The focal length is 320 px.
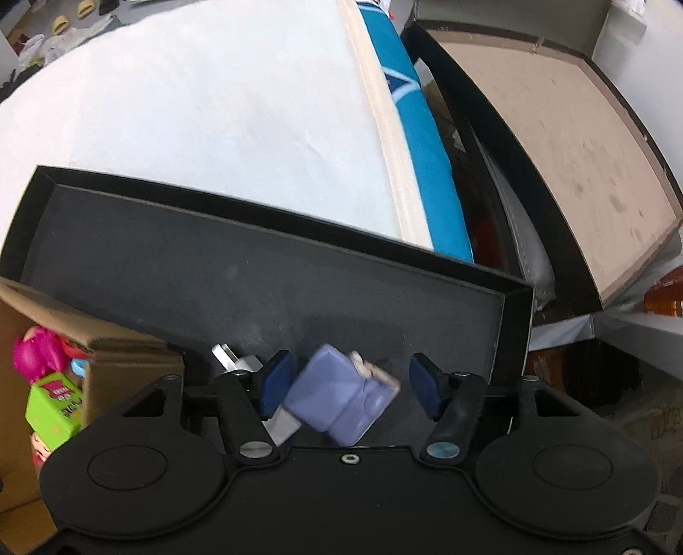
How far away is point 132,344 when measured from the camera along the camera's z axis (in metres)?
0.123

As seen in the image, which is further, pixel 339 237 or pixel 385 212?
pixel 385 212

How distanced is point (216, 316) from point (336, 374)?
9.3 centimetres

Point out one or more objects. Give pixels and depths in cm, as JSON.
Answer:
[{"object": "tray floor", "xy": [213, 278], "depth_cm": 19.9}, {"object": "large brown-lined lid", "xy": [576, 150], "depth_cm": 29.8}, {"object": "blurred purple block", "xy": [341, 396], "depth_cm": 15.2}]

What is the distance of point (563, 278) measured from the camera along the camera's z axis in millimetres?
237

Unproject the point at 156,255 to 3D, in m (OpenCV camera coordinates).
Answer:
(-0.138, -0.019, 0.197)

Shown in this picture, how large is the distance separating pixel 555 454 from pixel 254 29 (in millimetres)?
382

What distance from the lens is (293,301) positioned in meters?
0.202

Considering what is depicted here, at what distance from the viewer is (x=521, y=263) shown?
0.255 m

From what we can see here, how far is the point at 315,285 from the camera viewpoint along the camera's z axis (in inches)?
8.06

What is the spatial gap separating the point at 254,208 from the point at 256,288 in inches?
2.04

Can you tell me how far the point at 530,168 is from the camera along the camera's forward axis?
0.230 metres

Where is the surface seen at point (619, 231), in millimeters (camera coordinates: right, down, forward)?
(320, -61, 276)

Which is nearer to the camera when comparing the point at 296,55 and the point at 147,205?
the point at 147,205

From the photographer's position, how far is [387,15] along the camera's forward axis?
10.94 inches

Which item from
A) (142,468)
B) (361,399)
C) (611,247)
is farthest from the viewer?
(611,247)

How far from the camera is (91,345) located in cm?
9.1

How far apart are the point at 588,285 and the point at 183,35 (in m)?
0.471
